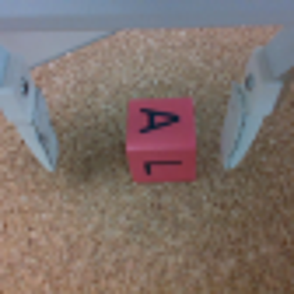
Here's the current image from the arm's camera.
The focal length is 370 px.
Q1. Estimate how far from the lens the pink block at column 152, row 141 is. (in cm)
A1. 18.3 cm.

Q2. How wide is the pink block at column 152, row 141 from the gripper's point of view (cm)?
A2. 3.3 cm.

